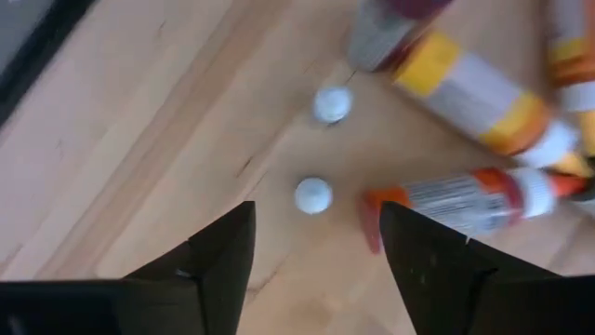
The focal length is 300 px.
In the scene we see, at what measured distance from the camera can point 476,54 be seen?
17.8 cm

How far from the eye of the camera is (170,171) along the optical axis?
0.594 feet

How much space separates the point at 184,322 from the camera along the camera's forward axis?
5.1 centimetres

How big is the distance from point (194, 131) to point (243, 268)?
0.116 meters

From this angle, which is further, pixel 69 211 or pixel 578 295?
pixel 69 211

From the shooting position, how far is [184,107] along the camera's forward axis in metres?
0.180

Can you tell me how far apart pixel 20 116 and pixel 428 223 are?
23.0 cm

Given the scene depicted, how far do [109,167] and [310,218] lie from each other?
12.5cm

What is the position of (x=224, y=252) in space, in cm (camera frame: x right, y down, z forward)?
(-1.7, 2.0, 7.0)

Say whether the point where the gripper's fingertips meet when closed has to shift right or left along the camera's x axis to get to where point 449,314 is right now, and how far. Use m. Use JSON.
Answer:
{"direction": "right", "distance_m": 0.026}

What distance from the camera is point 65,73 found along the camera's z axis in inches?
7.09

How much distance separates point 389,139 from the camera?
7.09 inches

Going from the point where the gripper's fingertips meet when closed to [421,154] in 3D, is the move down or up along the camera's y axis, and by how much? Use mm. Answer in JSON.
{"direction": "up", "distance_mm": 26}

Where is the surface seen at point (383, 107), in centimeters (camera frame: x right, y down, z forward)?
(5.1, -3.5, 18.0)

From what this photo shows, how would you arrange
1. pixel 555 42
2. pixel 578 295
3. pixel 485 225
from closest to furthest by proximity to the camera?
1. pixel 578 295
2. pixel 485 225
3. pixel 555 42

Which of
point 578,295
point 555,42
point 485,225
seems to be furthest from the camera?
point 555,42

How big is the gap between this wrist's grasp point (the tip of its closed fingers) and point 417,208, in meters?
0.062

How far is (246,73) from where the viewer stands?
7.07 inches

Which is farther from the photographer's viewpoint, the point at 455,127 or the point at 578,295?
the point at 455,127

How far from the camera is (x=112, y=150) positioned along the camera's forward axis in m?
0.181

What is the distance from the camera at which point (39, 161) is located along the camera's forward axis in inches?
7.14

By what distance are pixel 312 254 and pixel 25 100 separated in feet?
0.644

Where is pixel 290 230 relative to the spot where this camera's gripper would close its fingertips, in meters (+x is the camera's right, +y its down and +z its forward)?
(-0.015, 0.019, 0.072)

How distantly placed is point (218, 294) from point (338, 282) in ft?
0.423

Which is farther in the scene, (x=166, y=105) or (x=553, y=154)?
(x=166, y=105)

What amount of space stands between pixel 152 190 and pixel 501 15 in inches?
9.18

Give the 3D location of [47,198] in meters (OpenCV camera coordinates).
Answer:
(-0.152, 0.019, 0.182)
